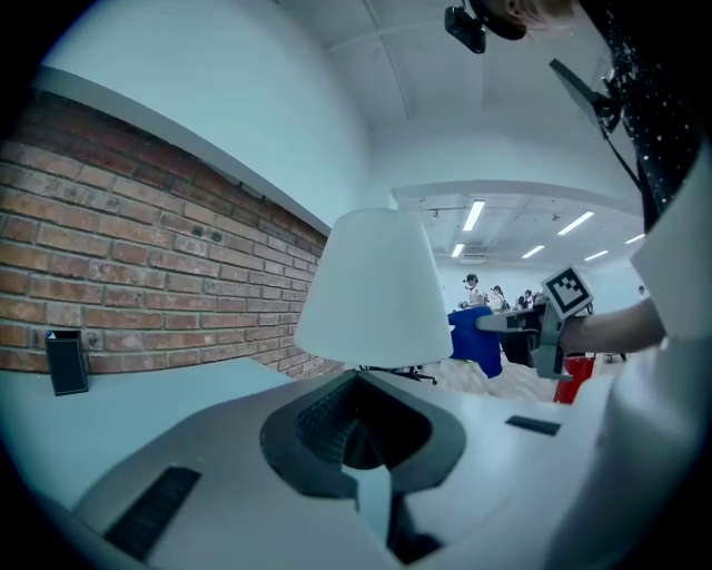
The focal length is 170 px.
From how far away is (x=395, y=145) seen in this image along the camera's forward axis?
1544mm

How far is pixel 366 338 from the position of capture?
0.14 metres

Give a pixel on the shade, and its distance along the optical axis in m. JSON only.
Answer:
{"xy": [378, 288], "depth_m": 0.158}

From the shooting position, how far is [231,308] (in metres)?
0.55

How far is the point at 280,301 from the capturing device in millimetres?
781

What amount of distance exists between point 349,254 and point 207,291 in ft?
1.90

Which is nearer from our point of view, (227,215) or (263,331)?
(227,215)

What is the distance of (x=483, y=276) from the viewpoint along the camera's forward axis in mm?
4937

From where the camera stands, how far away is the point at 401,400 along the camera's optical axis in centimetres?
7.0

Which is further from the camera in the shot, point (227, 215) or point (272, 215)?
point (272, 215)

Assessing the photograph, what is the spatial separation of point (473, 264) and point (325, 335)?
21.164 ft

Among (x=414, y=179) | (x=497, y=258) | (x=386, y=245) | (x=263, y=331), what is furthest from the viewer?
(x=497, y=258)

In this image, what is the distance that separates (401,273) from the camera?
165 millimetres

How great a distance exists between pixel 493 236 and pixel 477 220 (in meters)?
1.21

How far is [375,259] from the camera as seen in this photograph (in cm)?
16.8

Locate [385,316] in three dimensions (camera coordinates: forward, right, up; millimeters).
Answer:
(148, 27, -28)

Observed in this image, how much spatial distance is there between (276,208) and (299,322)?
2.475ft

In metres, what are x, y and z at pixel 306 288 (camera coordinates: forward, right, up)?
(0.960, -0.289, -0.020)
